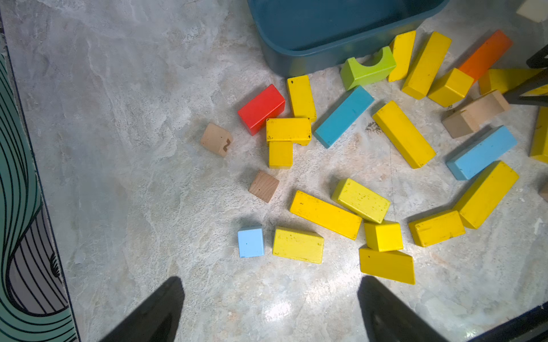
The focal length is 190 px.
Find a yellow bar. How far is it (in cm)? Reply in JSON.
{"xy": [311, 208], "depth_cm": 24.6}
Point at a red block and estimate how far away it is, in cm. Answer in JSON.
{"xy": [265, 107], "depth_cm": 24.5}
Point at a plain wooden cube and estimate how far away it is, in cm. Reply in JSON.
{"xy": [215, 141], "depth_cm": 24.0}
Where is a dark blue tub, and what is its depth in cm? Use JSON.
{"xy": [312, 33], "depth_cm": 28.2}
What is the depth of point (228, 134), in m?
0.24
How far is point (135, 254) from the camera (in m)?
0.25
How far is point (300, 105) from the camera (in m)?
0.26
